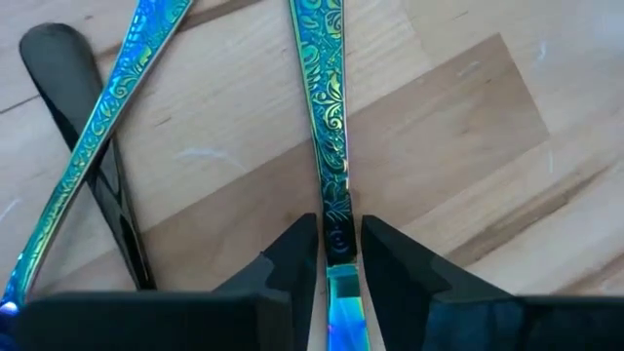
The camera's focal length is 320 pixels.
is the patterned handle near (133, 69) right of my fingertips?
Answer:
No.
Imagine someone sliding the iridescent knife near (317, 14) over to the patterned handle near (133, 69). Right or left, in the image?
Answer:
Left.
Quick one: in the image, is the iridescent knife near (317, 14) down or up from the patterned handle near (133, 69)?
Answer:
Up.
